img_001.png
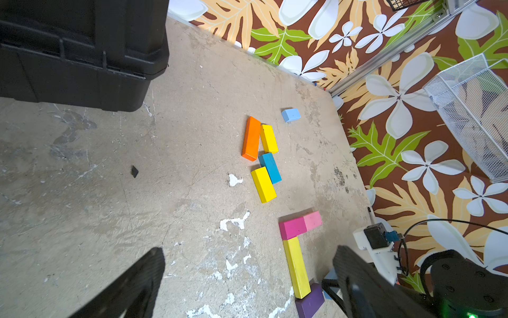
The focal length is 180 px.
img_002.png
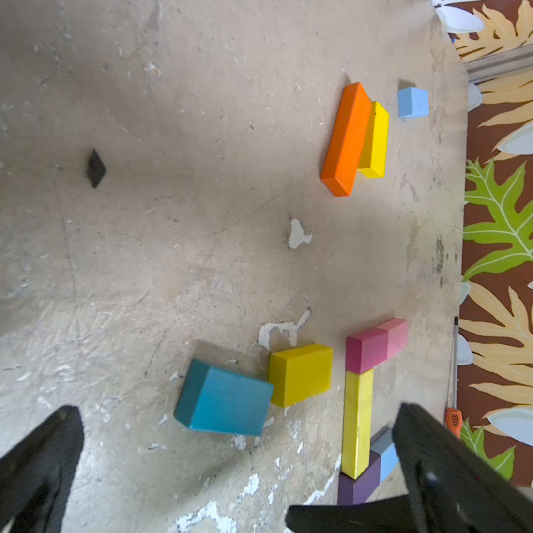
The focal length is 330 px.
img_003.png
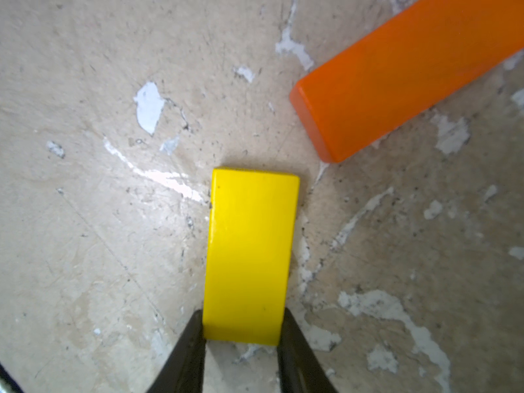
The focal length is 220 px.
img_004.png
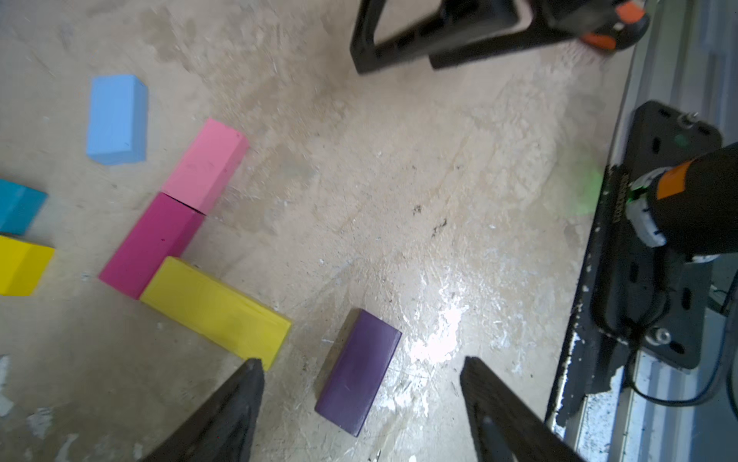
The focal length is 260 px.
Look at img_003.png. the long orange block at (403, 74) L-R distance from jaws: 5.1 centimeters right
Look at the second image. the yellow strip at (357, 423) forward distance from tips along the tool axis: 13.2 centimeters
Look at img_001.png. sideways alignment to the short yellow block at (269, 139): 3.7 centimeters right
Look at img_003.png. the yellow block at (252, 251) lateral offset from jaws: 0.5 centimeters right
